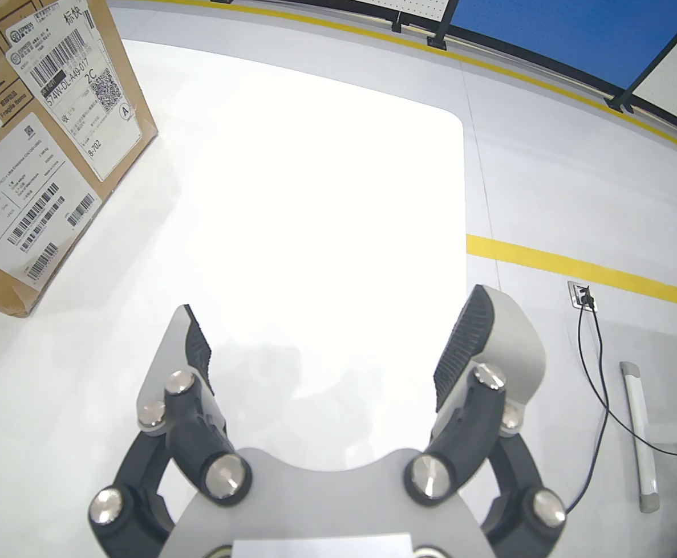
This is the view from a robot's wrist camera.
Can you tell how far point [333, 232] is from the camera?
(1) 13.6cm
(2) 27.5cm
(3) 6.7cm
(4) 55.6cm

(2) 27.5cm

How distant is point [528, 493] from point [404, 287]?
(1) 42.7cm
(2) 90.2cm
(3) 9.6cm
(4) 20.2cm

(4) 20.2cm

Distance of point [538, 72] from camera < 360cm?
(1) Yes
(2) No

(1) Yes

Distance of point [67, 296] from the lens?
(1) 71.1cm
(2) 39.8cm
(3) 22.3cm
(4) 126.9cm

(3) 22.3cm

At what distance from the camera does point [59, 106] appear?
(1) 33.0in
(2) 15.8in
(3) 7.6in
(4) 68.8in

(3) 7.6in

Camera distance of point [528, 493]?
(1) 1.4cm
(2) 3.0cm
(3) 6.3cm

(3) 6.3cm

